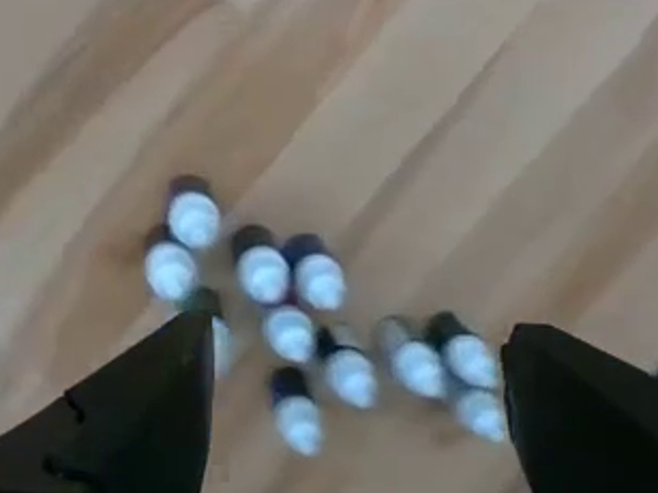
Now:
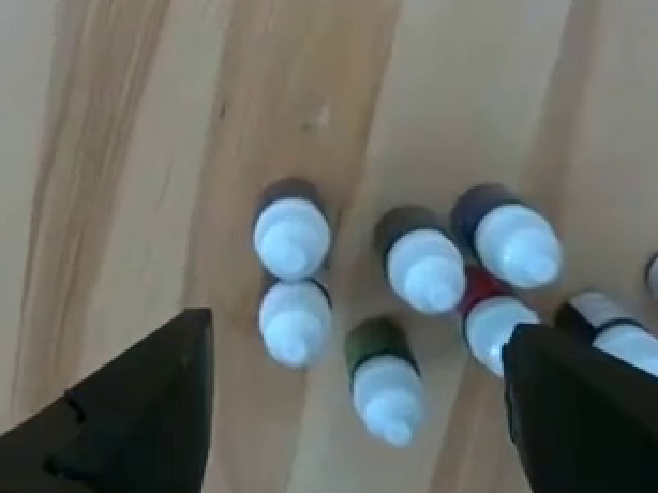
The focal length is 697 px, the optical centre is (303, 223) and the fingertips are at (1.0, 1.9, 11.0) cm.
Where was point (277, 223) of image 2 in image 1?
[194, 209]
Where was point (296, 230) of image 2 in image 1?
[201, 218]
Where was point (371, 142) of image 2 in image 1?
[261, 177]
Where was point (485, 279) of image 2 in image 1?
[293, 293]
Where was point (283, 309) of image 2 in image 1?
[172, 262]
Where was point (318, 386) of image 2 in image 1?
[152, 317]
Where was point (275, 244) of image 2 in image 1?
[185, 221]
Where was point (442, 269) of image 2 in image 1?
[277, 277]
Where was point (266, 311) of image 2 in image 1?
[158, 258]
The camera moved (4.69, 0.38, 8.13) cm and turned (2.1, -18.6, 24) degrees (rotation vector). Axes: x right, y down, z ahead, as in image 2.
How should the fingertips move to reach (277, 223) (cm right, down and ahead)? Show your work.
In image 1: (194, 209)
Lens distortion: small
With the camera's turn undone = (194, 209) rotated by (-2.1, 18.6, -24) degrees = (425, 232)
Shift in x = 425 - 277 = 148 px
Pixels from centre = 425 - 303 = 122 px
Depth = (focal length * move right - pixels from centre * move ahead) / shift = (697 * 4.69 - 122 * 8.13) / 148 = (3268.93 - 991.86) / 148 = 2277.07 / 148 = 15.4 cm
Right of the camera = (x - centre x) * depth / focal length = (277 - 303) * 15.4 / 697 = -0.6 cm
Down from the camera = (y - centre y) * depth / focal length = (223 - 223) * 15.4 / 697 = 0.0 cm
Offset = (right, down, depth) - fingertips = (-0.6, 0.0, 15.4) - (1.0, 1.9, 11.0) = (-1.6, -1.9, 4.4) cm
Between the fingers? no
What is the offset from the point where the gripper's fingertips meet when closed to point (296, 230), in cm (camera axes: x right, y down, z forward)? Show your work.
In image 1: (201, 218)
Lens distortion: small
With the camera's turn undone = (201, 218) rotated by (-2.1, 18.6, -24) degrees = (435, 238)
Shift in x = 435 - 296 = 139 px
Pixels from centre = 435 - 303 = 132 px
Depth = (focal length * move right - pixels from centre * move ahead) / shift = (697 * 4.69 - 132 * 8.13) / 139 = (3268.93 - 1073.16) / 139 = 2195.77 / 139 = 15.8 cm
Right of the camera = (x - centre x) * depth / focal length = (296 - 303) * 15.8 / 697 = -0.2 cm
Down from the camera = (y - centre y) * depth / focal length = (230 - 223) * 15.8 / 697 = 0.2 cm
Offset = (right, down, depth) - fingertips = (-0.2, 0.2, 15.8) - (1.0, 1.9, 11.0) = (-1.2, -1.7, 4.8) cm
Between the fingers? no
